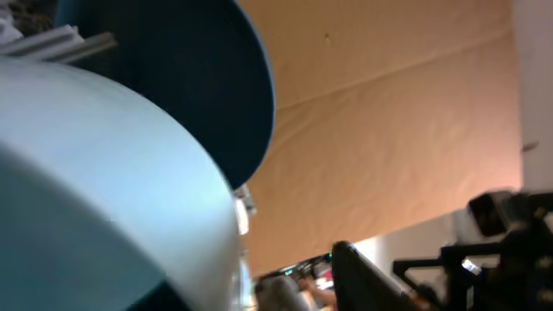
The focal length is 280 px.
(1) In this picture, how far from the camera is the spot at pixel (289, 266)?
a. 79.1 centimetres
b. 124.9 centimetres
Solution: a. 79.1 centimetres
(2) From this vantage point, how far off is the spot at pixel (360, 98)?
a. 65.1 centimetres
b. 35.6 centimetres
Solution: a. 65.1 centimetres
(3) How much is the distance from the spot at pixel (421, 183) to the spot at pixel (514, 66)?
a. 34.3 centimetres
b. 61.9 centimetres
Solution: a. 34.3 centimetres
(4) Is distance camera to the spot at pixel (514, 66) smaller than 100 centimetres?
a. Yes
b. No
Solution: a. Yes
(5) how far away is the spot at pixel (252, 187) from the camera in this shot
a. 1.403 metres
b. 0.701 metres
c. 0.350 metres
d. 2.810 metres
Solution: b. 0.701 metres
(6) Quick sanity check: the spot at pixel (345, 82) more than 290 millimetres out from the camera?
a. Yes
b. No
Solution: a. Yes
